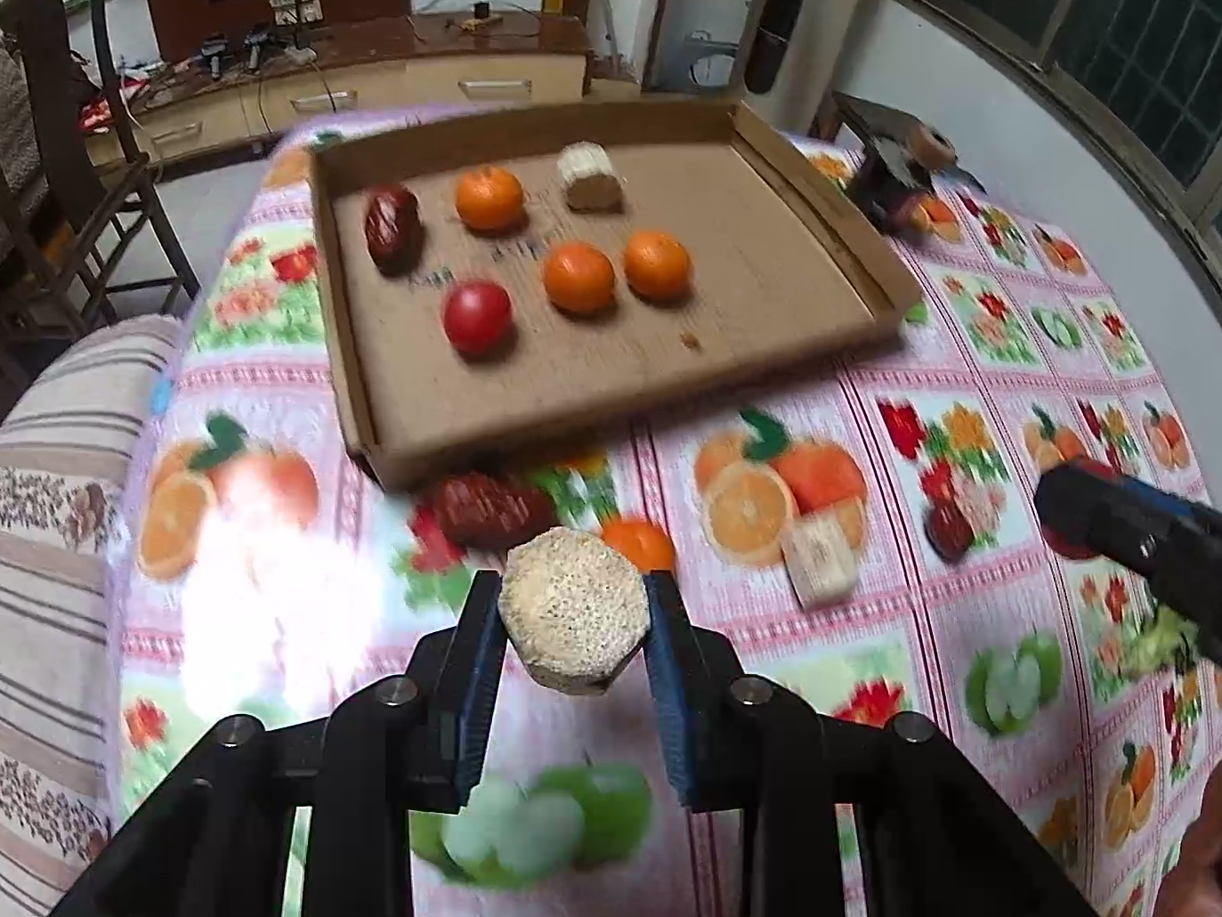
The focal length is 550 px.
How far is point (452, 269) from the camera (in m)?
0.263
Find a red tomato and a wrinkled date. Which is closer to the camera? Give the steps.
Red tomato: at (477, 318), depth ≈ 21.9 cm
Wrinkled date: at (488, 515), depth ≈ 18.7 cm
Comparison: 18.7 < 21.9
Answer: wrinkled date
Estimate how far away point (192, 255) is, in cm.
128.3
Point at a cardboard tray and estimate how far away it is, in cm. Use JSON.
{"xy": [794, 278], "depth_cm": 29.6}
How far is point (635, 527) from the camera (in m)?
0.188
